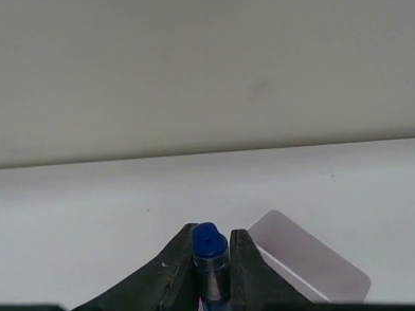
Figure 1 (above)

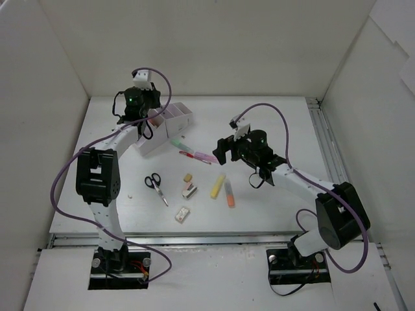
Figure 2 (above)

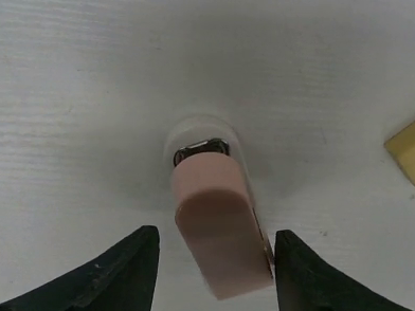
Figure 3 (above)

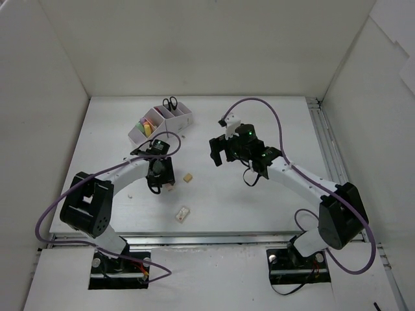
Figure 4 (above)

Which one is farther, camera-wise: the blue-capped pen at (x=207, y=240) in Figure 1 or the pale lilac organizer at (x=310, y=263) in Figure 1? The pale lilac organizer
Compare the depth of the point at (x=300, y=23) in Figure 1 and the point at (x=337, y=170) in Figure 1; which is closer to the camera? The point at (x=300, y=23) in Figure 1
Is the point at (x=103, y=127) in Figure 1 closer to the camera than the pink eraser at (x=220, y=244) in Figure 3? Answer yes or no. No
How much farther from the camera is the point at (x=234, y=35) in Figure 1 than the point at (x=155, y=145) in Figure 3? 17.3 cm
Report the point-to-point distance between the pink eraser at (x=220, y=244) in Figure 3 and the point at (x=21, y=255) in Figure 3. 8.6 cm
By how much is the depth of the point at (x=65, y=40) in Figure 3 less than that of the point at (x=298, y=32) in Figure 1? 19.8 cm
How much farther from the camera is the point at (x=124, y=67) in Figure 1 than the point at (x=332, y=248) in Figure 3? 15.1 cm
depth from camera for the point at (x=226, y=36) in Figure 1 31.9 cm
